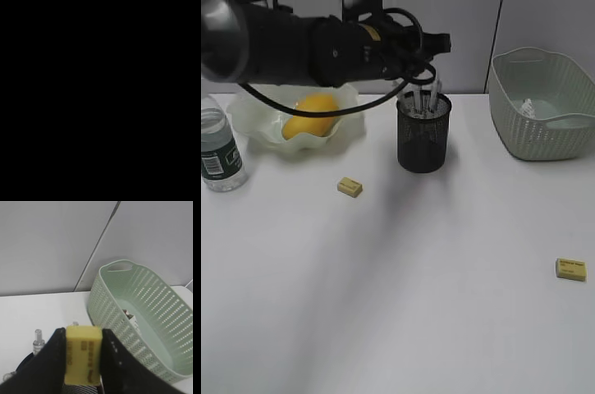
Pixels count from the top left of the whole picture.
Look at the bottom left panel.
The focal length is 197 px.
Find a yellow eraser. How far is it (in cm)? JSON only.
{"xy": [82, 358], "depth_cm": 10.6}
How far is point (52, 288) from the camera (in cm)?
39.0
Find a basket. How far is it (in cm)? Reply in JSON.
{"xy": [143, 322], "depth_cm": 41.4}
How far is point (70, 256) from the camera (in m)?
0.345
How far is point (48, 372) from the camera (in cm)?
7.3
